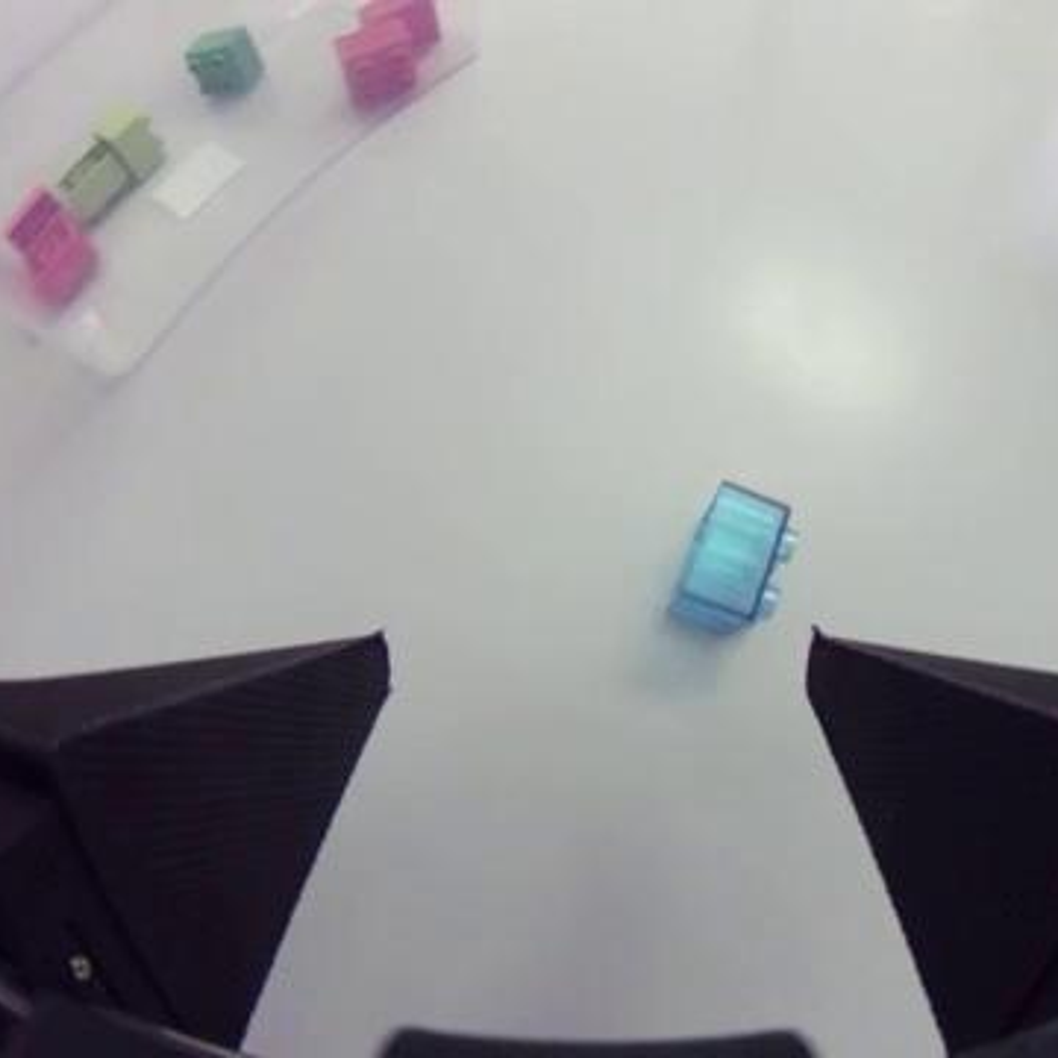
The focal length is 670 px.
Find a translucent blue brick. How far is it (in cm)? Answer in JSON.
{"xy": [730, 553], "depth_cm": 16.6}
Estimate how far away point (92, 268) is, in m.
0.232
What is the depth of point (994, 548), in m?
0.191
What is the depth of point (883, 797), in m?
0.079
